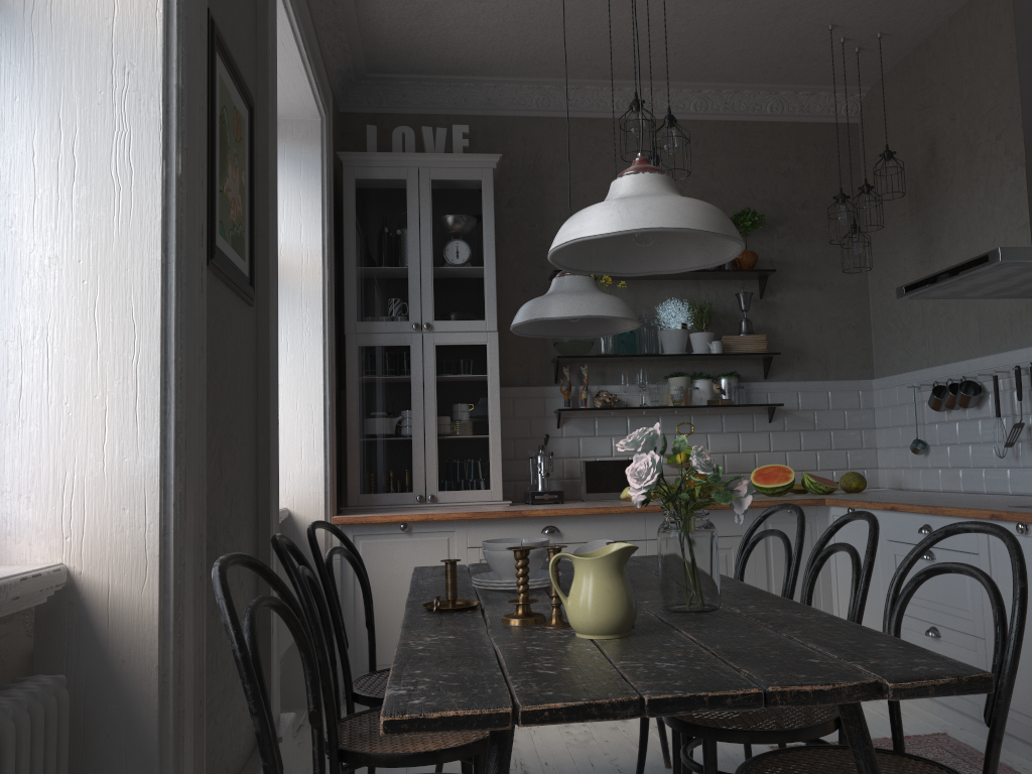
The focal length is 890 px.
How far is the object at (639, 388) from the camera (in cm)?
517.0
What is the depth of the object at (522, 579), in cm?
189.4
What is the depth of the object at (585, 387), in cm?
511.7
